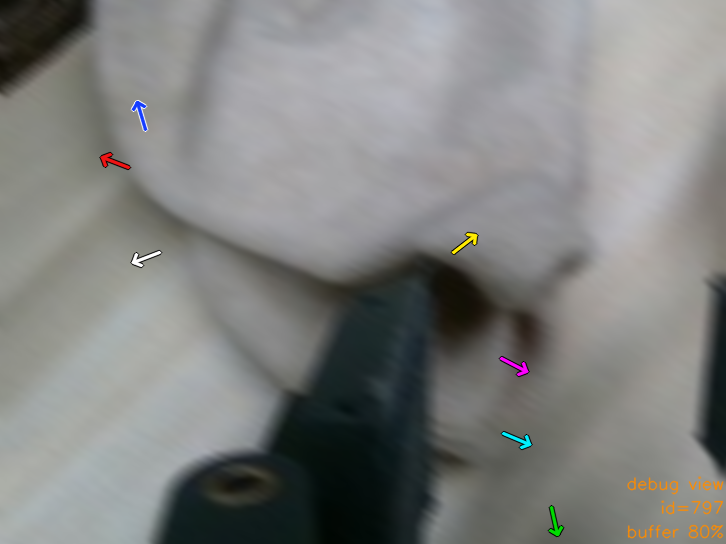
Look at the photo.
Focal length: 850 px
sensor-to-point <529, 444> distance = 0.134m
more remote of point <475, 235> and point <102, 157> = Point <102, 157>
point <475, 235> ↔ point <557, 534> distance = 0.048m
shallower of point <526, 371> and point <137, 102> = Point <526, 371>
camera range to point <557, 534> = 0.127m
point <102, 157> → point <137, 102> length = 0.014m
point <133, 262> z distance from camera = 0.160m
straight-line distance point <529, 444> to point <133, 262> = 0.078m
